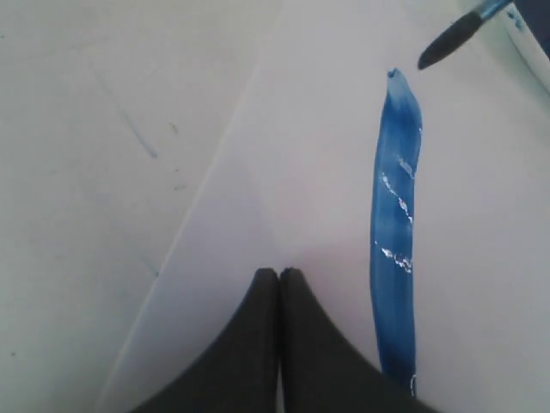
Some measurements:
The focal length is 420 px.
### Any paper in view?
yes

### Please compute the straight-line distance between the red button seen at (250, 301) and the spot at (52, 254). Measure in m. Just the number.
not visible

